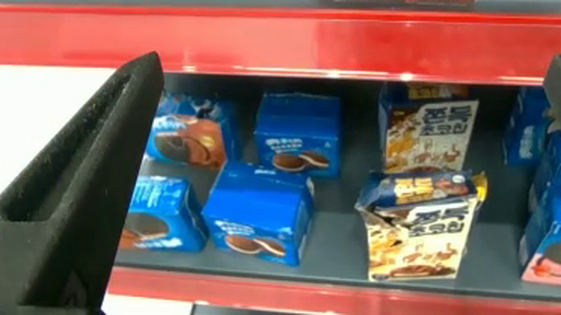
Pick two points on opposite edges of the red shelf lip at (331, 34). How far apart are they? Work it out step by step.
Actual size ≈ 4.0 cm
Edges: (330, 76), (332, 10)
Size in pixels = √((332 − 330)² + (76 − 10)²) = 66 px
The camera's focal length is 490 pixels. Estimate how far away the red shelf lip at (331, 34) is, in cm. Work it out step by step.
Depth = focal length × actual size ÷ size in pixels = 490 × 4.0 ÷ 66 = 29.7 cm
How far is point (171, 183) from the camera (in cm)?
56.2
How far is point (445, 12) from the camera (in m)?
0.27
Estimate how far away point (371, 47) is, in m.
0.28
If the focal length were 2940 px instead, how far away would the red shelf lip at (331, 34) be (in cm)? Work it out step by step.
Depth = focal length × actual size ÷ size in pixels = 2940 × 4.0 ÷ 66 = 178.2 cm
